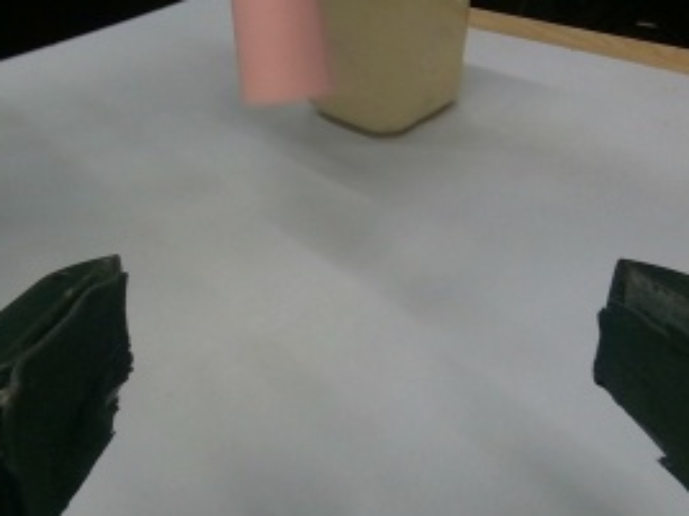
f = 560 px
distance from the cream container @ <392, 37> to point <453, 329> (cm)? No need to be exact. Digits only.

16

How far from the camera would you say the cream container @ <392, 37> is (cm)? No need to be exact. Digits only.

30

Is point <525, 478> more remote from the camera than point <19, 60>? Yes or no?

no

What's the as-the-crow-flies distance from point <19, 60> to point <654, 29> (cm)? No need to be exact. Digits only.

183

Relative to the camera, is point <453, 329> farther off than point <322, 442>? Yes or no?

yes

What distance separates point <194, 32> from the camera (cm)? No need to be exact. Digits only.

51

